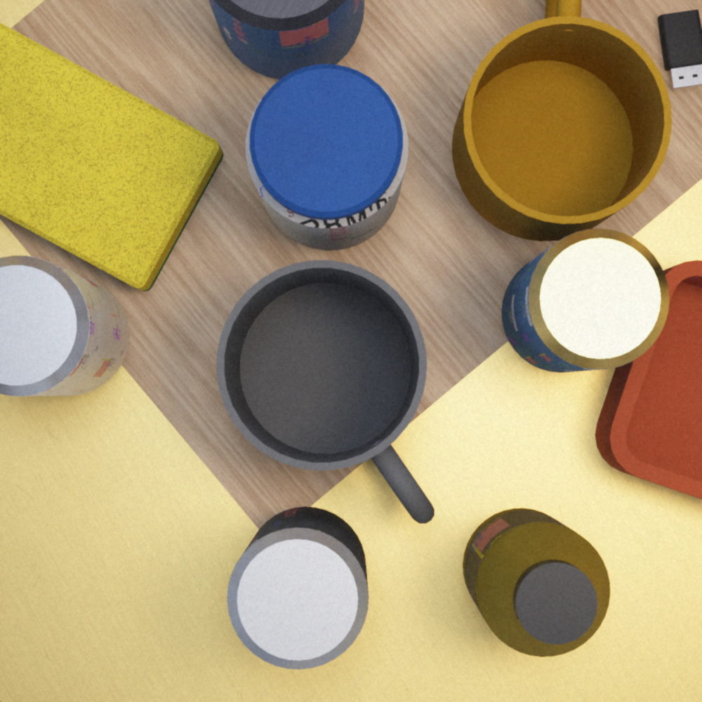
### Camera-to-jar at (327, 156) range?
0.687 metres

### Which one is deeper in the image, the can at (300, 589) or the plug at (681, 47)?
the plug

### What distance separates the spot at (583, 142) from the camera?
0.822 metres

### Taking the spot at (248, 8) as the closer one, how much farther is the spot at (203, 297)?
0.120 metres

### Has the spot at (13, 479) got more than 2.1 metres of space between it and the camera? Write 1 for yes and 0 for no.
0

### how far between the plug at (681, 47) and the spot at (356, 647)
0.303 metres

